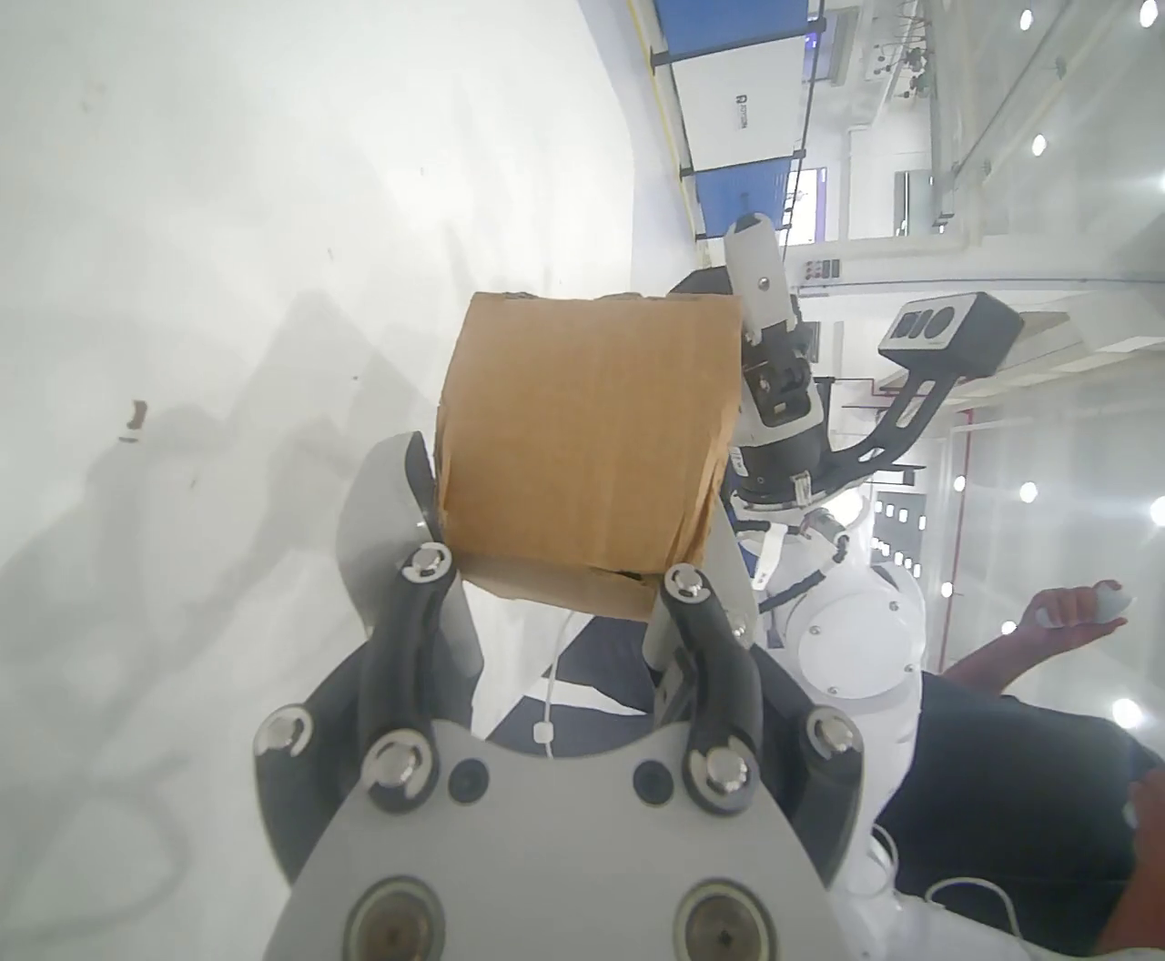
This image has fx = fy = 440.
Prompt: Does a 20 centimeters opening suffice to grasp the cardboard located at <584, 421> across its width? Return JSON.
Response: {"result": true}

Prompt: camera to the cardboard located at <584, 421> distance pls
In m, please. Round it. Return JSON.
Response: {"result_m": 0.11}

